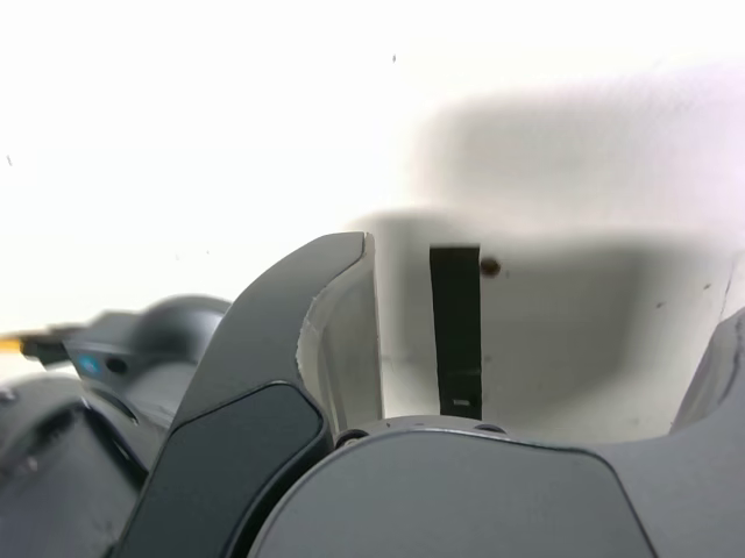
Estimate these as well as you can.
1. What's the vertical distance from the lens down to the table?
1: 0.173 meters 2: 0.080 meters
1
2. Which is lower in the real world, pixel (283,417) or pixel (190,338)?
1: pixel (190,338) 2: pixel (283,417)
1
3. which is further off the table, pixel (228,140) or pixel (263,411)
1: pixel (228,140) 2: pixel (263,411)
2
